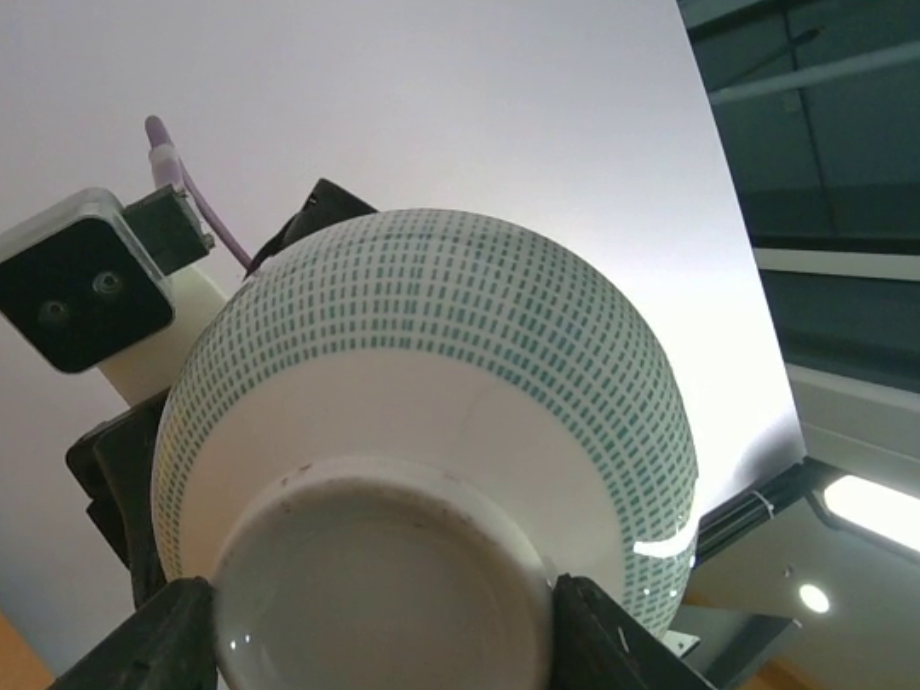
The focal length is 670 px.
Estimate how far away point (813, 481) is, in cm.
87.4
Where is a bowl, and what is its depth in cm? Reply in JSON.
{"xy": [428, 423], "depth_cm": 8.8}
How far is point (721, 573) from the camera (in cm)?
308.1
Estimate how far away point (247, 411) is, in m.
0.096
